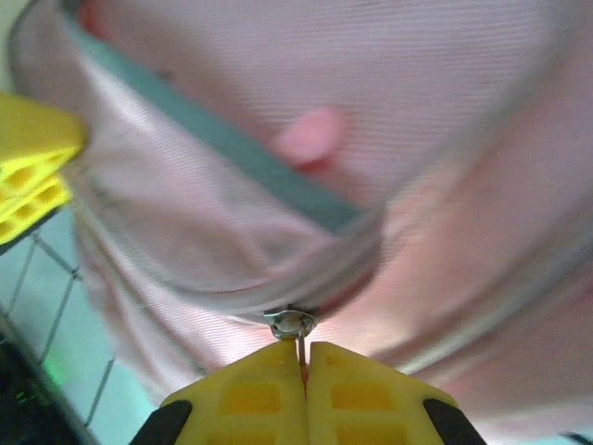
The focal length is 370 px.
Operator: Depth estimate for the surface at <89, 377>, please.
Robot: about 0.322 metres
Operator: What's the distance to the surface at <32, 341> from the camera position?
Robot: about 0.383 metres
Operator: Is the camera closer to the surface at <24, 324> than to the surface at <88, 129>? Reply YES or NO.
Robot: NO
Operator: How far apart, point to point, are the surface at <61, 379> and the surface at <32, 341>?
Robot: about 0.071 metres
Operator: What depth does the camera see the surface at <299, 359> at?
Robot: about 0.080 metres
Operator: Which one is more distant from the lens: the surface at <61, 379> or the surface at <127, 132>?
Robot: the surface at <61, 379>
